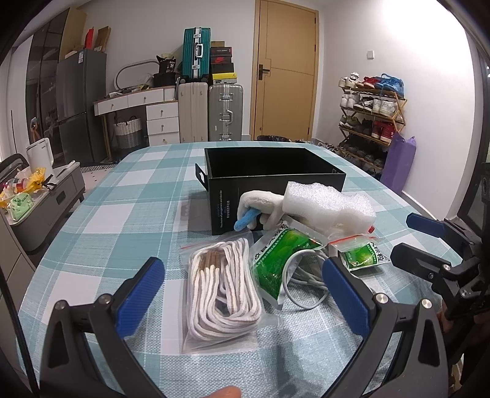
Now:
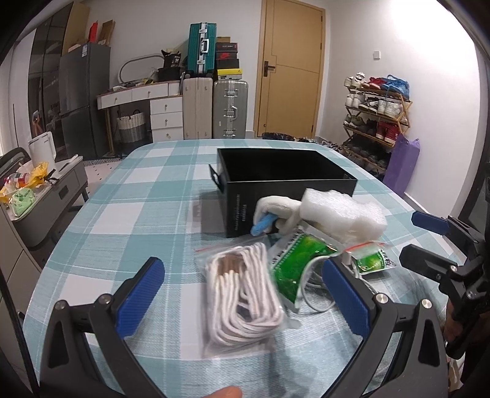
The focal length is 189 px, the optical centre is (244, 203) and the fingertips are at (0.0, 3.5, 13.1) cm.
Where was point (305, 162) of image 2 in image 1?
[292, 158]
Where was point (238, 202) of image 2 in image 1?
[221, 199]
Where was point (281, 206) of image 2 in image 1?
[262, 200]
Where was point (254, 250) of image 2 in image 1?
[236, 246]
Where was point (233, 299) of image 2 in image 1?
[212, 294]
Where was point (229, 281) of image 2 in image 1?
[210, 276]
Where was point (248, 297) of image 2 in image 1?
[226, 291]
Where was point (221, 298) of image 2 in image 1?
[200, 292]
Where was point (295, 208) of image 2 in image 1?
[277, 202]
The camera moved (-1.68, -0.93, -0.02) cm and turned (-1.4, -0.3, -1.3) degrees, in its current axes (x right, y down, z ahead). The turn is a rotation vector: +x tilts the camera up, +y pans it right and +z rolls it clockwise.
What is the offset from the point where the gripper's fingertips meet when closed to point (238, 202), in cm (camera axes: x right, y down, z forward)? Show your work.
Match in image 1: (221, 199)
Lens distortion: small
Corrected for the turn = (221, 199) rotated by (1.4, 0.3, 1.3) degrees = (222, 194)
Shift in x = 222 - 238 = -16 px
Pixels from centre = 222 - 244 = -22 px
Depth = (focal length * move right - pixels from centre * move ahead) / shift = (189 * (-1.68) - (-22) * (-0.02)) / (-16) = (-317.52 - 0.44) / (-16) = -317.96 / (-16) = 19.9 cm
Right of the camera = (x - centre x) * depth / focal length = (238 - 244) * 19.9 / 189 = -0.6 cm
Down from the camera = (y - centre y) * depth / focal length = (202 - 203) * 19.9 / 189 = -0.1 cm
Offset = (right, down, depth) - fingertips = (-0.6, -0.1, 19.9) - (0.0, 3.5, 13.1) = (-0.6, -3.6, 6.8) cm
Between the fingers? no
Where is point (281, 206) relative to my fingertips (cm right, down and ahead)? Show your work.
Match in image 1: (262, 200)
Lens distortion: small
Corrected for the turn = (262, 200) rotated by (1.4, 0.3, 1.3) degrees = (263, 196)
Shift in x = 263 - 281 = -18 px
Pixels from centre = 263 - 244 = 19 px
Depth = (focal length * move right - pixels from centre * move ahead) / shift = (189 * (-1.68) - 19 * (-0.02)) / (-18) = (-317.52 - (-0.38)) / (-18) = -317.14 / (-18) = 17.6 cm
Right of the camera = (x - centre x) * depth / focal length = (281 - 244) * 17.6 / 189 = 3.4 cm
Down from the camera = (y - centre y) * depth / focal length = (206 - 203) * 17.6 / 189 = 0.3 cm
Offset = (right, down, depth) - fingertips = (3.4, 0.3, 17.6) - (0.0, 3.5, 13.1) = (3.4, -3.2, 4.5) cm
Between the fingers? no
